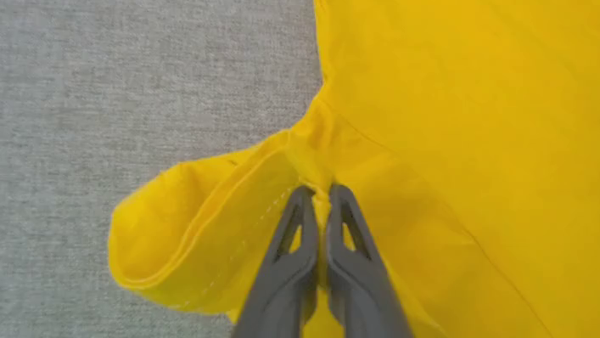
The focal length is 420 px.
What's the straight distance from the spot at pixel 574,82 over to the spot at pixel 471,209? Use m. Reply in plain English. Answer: The straight-line distance between the spot at pixel 574,82 and the spot at pixel 471,209 is 0.088 meters.
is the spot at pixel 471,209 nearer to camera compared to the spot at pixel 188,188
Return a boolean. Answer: False
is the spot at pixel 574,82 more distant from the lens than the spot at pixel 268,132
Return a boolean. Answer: True
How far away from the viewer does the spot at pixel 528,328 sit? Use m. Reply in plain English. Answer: The spot at pixel 528,328 is at a depth of 0.147 meters.
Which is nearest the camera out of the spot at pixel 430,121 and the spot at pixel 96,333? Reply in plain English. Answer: Between the spot at pixel 96,333 and the spot at pixel 430,121, the nearer to the camera turns out to be the spot at pixel 96,333.
